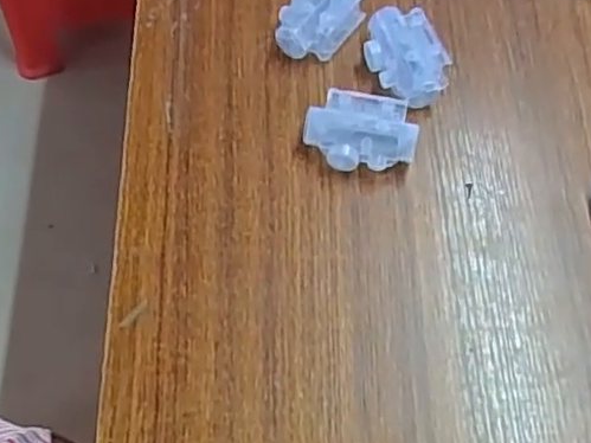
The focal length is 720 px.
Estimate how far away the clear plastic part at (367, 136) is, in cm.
44.8
